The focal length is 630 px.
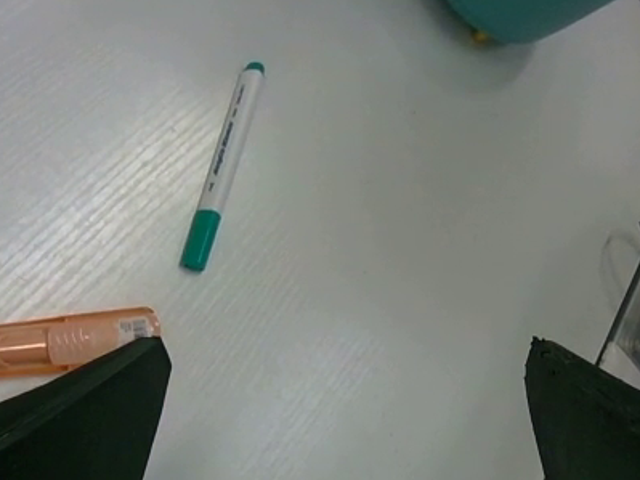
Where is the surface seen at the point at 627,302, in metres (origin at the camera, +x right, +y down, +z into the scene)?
(0.253, 0.051, 0.495)

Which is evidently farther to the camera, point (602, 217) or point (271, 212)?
point (602, 217)

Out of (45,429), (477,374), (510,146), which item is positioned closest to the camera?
(45,429)

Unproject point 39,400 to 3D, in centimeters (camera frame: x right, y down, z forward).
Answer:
(-4.6, 2.6, 10.5)

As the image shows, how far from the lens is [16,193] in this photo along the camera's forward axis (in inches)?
11.56

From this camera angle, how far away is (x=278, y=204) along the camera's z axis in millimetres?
357

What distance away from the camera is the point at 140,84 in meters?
0.332

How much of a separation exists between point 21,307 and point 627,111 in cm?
50.4

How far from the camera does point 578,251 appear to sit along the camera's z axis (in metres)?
0.478

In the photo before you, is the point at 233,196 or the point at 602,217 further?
the point at 602,217

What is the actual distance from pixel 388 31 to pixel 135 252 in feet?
0.741

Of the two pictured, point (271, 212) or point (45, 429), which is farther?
point (271, 212)

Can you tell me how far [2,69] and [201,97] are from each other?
93mm

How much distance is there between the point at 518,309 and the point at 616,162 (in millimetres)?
185

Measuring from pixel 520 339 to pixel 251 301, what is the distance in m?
0.203

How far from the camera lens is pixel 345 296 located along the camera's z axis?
36.6cm

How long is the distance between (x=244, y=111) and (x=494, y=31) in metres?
0.201

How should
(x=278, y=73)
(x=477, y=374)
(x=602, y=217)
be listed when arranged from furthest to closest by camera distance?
(x=602, y=217) → (x=477, y=374) → (x=278, y=73)

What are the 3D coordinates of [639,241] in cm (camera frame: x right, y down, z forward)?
(27.5, 0.1, 52.1)

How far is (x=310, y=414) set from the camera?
341 millimetres

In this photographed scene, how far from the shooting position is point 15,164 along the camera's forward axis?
29.6 cm

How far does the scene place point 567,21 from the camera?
0.422 metres

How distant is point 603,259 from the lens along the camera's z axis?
49.1 cm
